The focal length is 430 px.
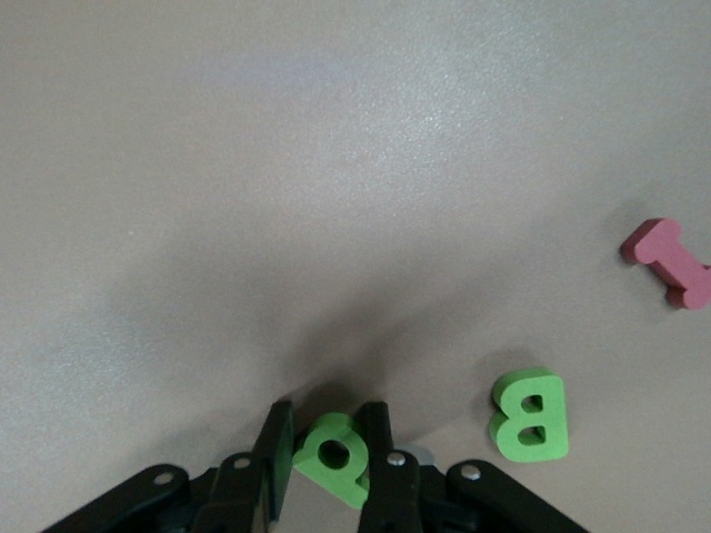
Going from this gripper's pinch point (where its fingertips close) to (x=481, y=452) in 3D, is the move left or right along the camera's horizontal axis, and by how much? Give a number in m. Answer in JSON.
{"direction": "right", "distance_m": 0.056}

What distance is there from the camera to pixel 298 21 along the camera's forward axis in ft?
0.46

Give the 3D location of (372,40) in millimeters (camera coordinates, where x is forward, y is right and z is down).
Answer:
(139, 5, -74)

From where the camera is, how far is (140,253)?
0.488 feet

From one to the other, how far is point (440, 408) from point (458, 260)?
0.176 feet

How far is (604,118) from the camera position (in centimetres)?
14.1

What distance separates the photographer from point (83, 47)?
0.14m

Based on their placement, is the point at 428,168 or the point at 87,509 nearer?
the point at 87,509

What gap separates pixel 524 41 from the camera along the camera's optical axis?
139mm

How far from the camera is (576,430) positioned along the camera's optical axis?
15.5 cm

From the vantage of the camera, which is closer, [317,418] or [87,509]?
[87,509]

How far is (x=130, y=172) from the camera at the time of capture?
145 mm

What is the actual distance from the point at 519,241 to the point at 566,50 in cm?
6.4

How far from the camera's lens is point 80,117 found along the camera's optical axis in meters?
0.14

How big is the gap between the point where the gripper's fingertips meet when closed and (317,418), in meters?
0.01

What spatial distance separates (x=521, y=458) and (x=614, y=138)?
0.11m

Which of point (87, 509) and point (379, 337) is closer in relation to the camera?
point (87, 509)

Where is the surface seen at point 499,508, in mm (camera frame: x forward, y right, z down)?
(95, 32, 54)

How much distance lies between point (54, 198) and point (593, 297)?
190 millimetres

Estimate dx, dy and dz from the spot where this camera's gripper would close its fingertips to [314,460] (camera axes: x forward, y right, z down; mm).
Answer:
(-19, -4, 5)

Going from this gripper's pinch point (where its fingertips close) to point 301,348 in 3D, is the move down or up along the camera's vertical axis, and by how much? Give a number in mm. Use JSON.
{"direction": "up", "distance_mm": 31}

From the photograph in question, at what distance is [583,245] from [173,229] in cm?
14.1

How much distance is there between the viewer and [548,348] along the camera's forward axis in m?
0.15

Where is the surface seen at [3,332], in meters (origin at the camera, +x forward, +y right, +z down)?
(0.153, -0.127, 0.023)

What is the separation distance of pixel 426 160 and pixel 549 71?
49mm
